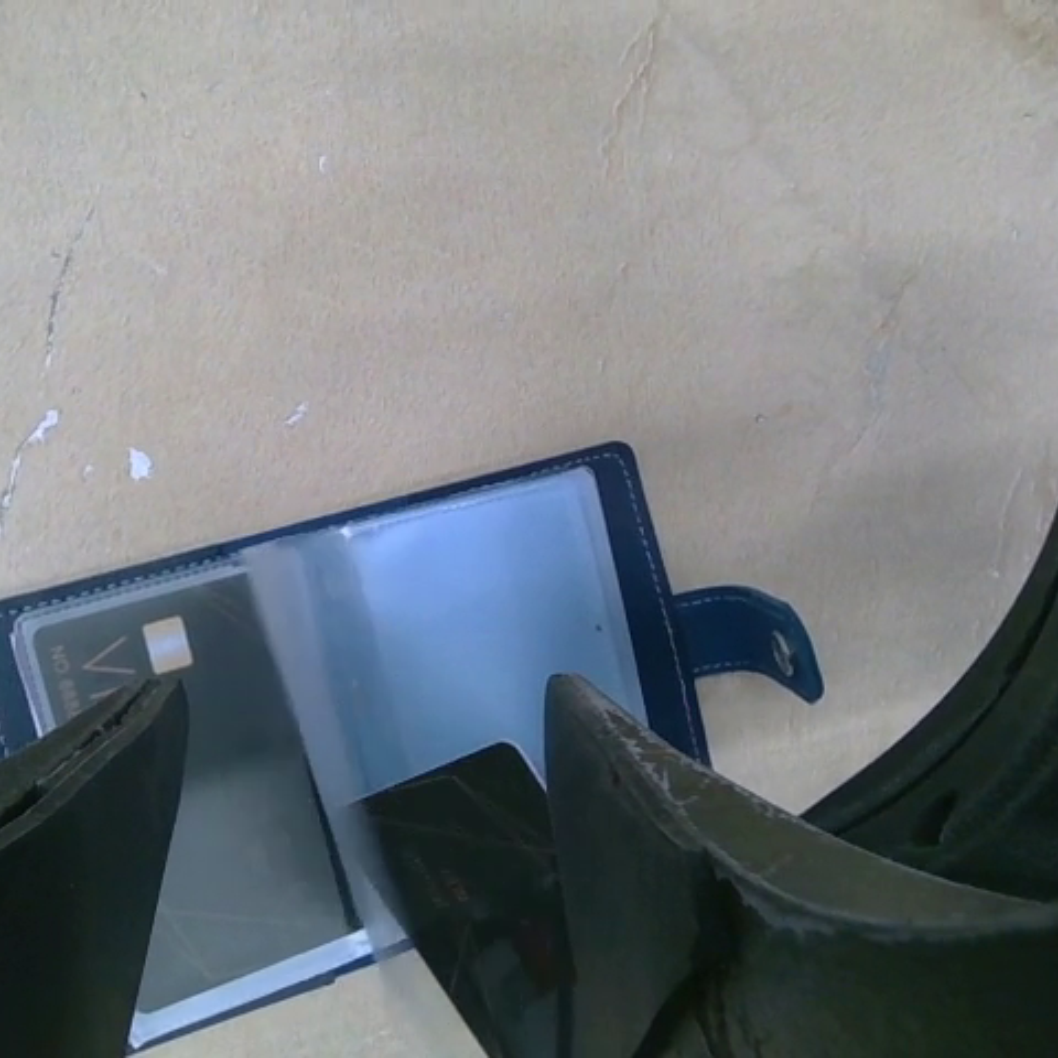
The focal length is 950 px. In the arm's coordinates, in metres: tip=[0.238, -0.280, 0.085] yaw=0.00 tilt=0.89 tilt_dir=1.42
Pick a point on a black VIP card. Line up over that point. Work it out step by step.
Black VIP card: pixel (457, 821)
Going straight down, the gripper lands at: (321, 663)
Gap right in the image ≈ 0.022 m
Gap up in the image ≈ -0.026 m
Image right, in the arm's axes = (cos(yaw), sin(yaw)) = (cos(0.00), sin(0.00)) = (1.000, 0.000)
Image up, in the arm's axes = (-sin(yaw), cos(yaw)) = (0.000, 1.000)
Move = gap right * image right + gap up * image up = 0.022 * (1.000, 0.000) + (-0.026) * (0.000, 1.000) = (0.022, -0.026) m
Target = tip + move = (0.238, -0.280) + (0.022, -0.026) = (0.260, -0.306) m
Distance to move = sqrt(0.022^2 + (-0.026)^2) = 0.034 m
Lined up before moving (within 0.02 m)? 0.034 >= 0.02, so no
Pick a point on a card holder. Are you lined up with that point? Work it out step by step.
Card holder: pixel (483, 583)
Going straight down, the gripper lands at: (321, 663)
Gap right in the image ≈ 0.036 m
Gap up in the image ≈ 0.018 m
Image right, in the arm's axes = (cos(yaw), sin(yaw)) = (cos(0.00), sin(0.00)) = (1.000, 0.000)
Image up, in the arm's axes = (-sin(yaw), cos(yaw)) = (0.000, 1.000)
Move = gap right * image right + gap up * image up = 0.036 * (1.000, 0.000) + 0.018 * (0.000, 1.000) = (0.036, 0.018) m
Target = tip + move = (0.238, -0.280) + (0.036, 0.018) = (0.274, -0.262) m
Distance to move = sqrt(0.036^2 + 0.018^2) = 0.040 m
Lined up (within 0.02 m)? 0.040 >= 0.02, so no
